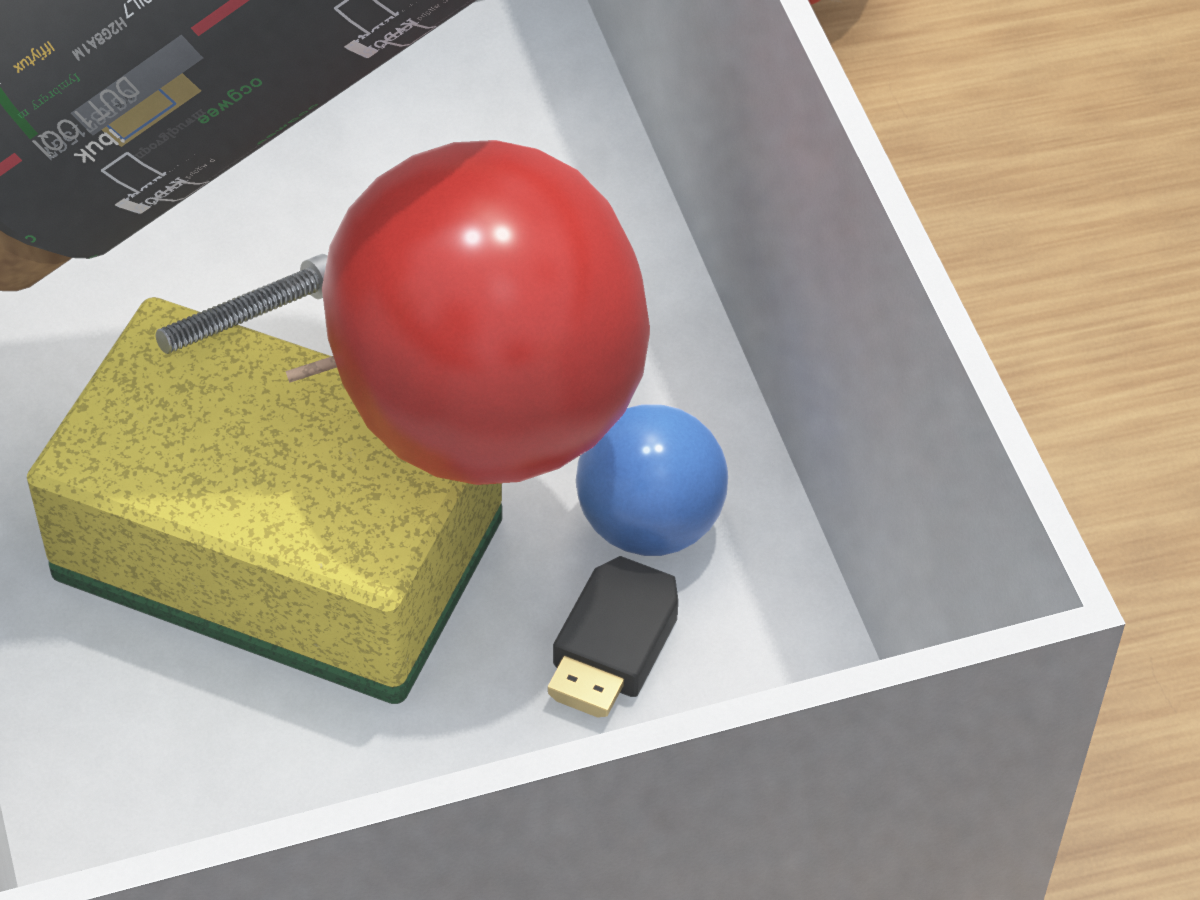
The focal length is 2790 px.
### Calculate the distance from the bolt at 245,306 to the plug at 613,635.
4.3 inches

### Calculate the distance from point 978,282 to the sponge at 256,508.
7.7 inches

### Calculate the distance from point 687,170 to the ball at 653,481.
4.1 inches

### Calculate the distance from point 1041,742 to point 1077,618.
1.3 inches

### Calculate the distance from point 1055,433 to point 757,199.
3.7 inches

### How do the plug at 613,635 and point 1077,618 compare, which is closer to the camera?
point 1077,618

### Estimate depth: the sponge at 256,508.
23.0 inches

